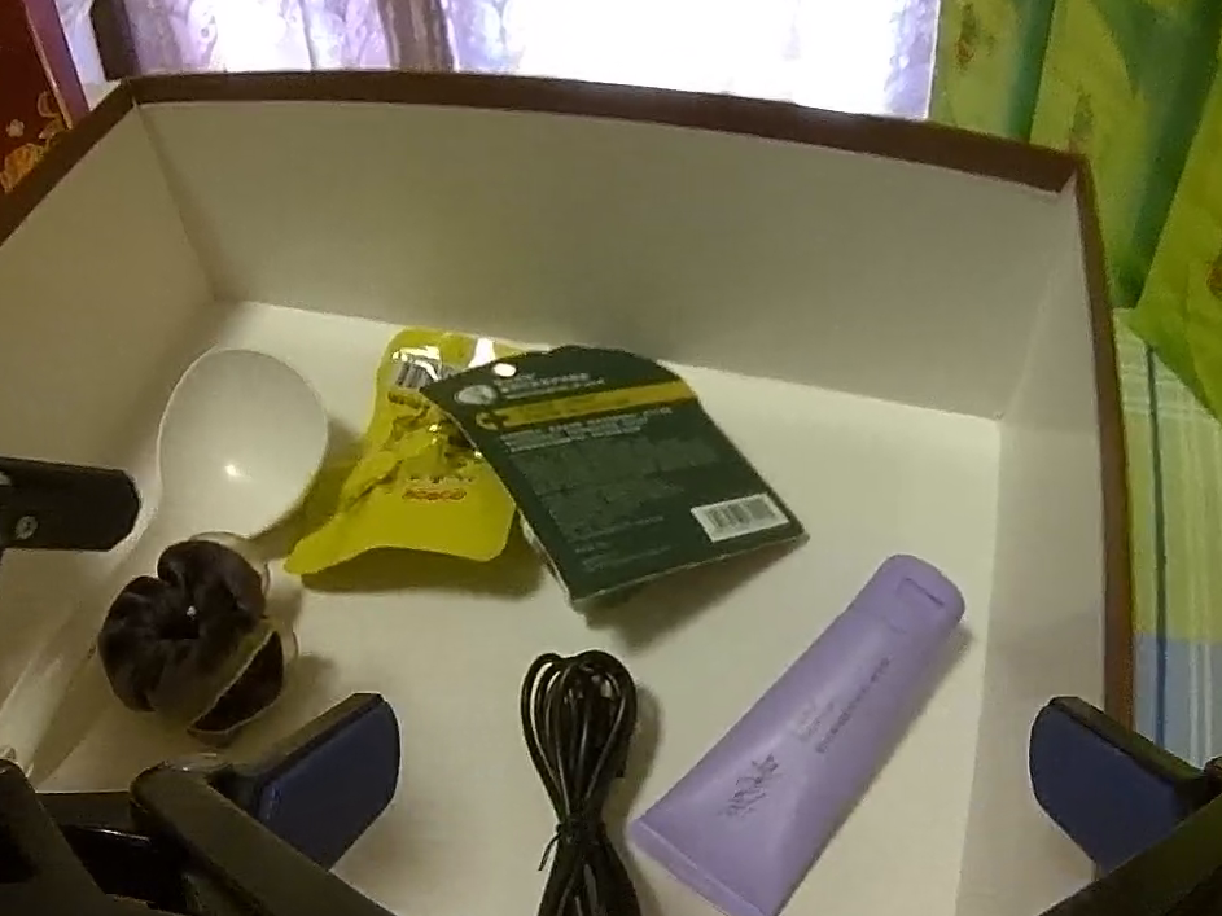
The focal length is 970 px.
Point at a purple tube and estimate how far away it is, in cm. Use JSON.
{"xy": [750, 818], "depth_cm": 24.9}
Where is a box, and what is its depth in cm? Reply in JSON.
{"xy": [880, 302], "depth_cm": 31.7}
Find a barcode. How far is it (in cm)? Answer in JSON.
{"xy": [728, 518], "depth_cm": 30.5}
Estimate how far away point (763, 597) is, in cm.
30.5
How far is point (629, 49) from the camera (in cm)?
134.6
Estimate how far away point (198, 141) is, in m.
0.318
